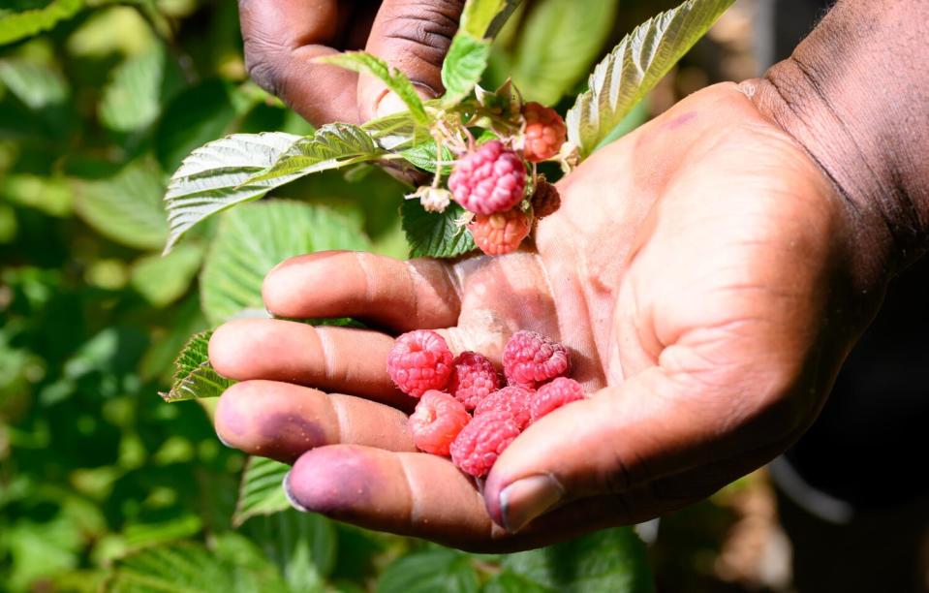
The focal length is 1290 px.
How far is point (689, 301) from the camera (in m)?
0.314
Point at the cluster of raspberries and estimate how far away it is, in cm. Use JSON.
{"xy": [479, 393], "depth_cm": 36.4}
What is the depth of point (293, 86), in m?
0.373
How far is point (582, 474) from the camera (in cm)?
30.6
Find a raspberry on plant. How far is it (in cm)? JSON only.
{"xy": [488, 179], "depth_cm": 32.0}
